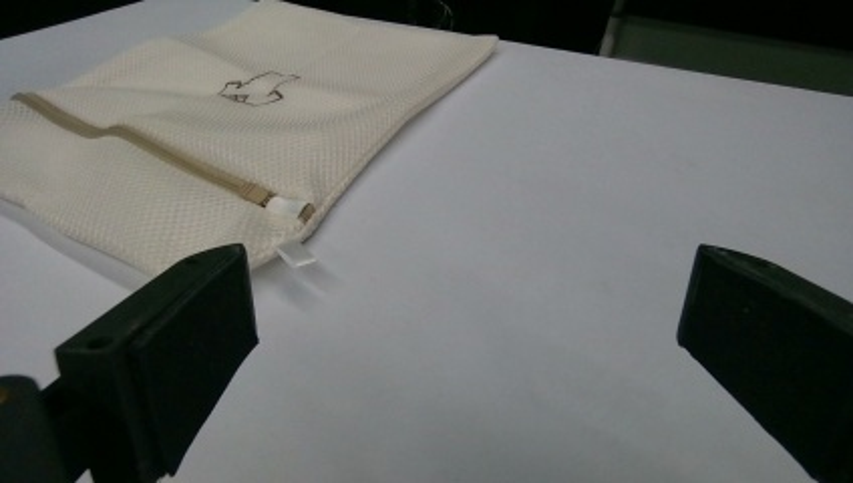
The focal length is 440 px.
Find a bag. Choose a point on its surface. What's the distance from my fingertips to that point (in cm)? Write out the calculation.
Where the fingertips would meet: pixel (460, 274), depth ≈ 11.2 cm
Bag: pixel (204, 151), depth ≈ 26.1 cm
Forward = object depth - fingertip depth = 26.1 - 11.2 = 14.9 cm
Right of the fingertips ≈ -14.2 cm
Down from the fingertips ≈ -6.3 cm
Distance = √(forward² + right² + down²) = √(14.9² + (-14.2)² + (-6.3)²) = 21.5 cm
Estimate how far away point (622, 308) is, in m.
0.202
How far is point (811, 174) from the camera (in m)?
0.281
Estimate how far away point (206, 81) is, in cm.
36.5
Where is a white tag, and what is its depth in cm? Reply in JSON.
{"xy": [294, 254], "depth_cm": 20.8}
